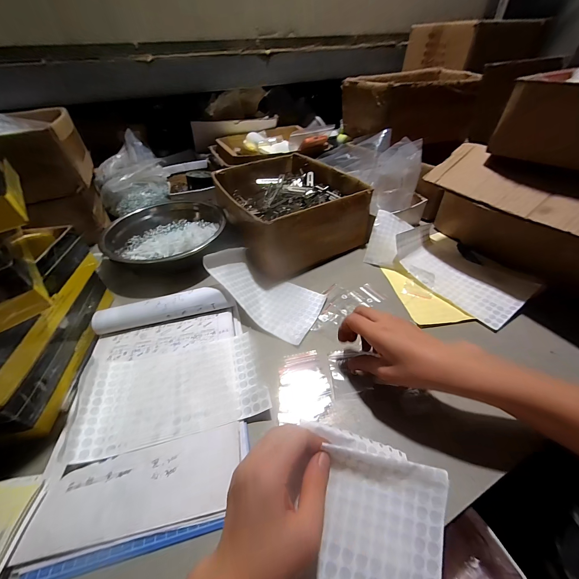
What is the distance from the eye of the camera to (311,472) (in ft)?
0.74

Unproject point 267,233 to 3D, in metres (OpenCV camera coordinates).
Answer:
(-0.037, -0.096, 0.448)

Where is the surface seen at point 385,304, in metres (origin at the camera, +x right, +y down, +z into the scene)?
(0.170, 0.027, 0.459)

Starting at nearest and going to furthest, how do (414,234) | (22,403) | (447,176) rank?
(22,403) → (447,176) → (414,234)

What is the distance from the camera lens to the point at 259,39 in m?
0.71

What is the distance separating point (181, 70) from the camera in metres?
0.69

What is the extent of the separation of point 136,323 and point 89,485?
8.06 inches

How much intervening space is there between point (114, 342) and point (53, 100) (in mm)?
638

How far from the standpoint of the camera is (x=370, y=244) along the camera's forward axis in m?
0.55

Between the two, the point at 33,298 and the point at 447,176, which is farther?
the point at 447,176

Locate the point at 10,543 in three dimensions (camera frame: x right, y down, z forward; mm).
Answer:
(-248, 226, 231)

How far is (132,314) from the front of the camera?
1.328 ft

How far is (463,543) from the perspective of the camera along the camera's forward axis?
334 millimetres

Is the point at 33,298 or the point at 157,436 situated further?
the point at 157,436

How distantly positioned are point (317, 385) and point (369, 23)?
42.14 inches

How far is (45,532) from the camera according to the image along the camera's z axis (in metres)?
0.24

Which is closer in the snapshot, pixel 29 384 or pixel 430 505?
pixel 430 505

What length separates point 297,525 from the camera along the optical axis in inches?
7.36

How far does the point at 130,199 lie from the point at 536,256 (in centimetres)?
88.9

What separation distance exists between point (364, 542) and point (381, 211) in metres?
0.52

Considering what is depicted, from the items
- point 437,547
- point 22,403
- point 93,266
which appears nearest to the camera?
point 437,547

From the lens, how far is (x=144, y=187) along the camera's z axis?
0.69 m

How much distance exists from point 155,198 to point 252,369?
56.3cm
